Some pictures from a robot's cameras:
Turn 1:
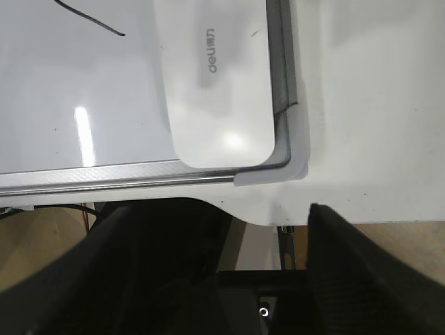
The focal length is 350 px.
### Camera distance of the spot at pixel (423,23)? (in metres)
0.197

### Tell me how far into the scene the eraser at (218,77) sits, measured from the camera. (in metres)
0.187

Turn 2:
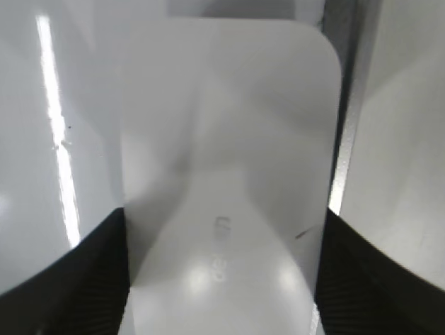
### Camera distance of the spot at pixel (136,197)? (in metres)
0.099

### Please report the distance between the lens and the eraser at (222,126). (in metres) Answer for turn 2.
0.090

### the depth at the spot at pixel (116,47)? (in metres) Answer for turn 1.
0.226

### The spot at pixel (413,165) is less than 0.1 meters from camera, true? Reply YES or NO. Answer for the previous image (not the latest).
NO

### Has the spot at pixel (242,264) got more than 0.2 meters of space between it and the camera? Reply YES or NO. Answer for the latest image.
NO

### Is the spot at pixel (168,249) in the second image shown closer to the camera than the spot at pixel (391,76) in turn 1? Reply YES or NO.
YES

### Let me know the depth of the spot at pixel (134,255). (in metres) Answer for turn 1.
0.116

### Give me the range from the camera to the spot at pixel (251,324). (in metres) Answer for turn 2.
0.112

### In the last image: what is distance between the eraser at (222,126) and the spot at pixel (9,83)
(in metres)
0.102

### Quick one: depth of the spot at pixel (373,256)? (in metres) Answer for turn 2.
0.086

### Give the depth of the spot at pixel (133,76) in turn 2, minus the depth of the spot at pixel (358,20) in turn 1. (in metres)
-0.114

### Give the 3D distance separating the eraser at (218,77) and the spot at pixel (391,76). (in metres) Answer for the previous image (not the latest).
0.105

